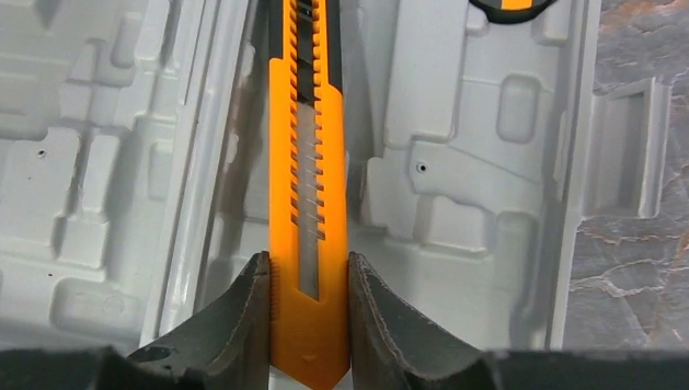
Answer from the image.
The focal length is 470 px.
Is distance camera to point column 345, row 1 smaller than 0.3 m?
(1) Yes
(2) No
1
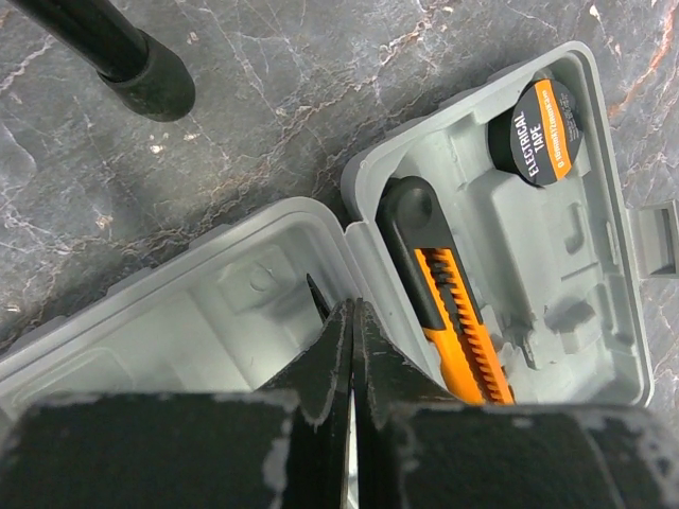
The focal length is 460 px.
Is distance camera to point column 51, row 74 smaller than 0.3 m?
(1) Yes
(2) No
1
